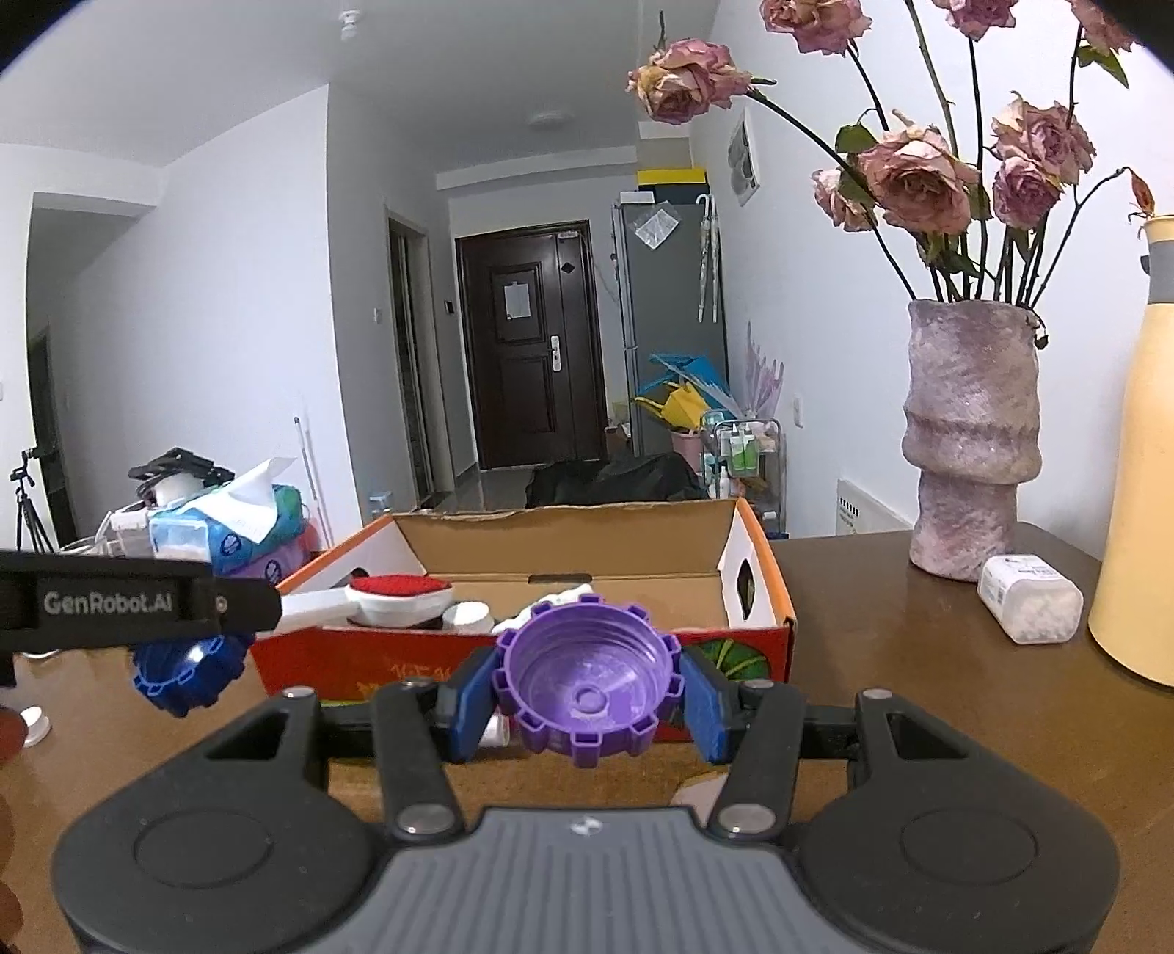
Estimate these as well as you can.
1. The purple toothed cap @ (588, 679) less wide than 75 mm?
Yes.
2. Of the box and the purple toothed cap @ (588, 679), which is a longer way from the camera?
The box.
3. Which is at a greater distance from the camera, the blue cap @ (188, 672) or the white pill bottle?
The white pill bottle.
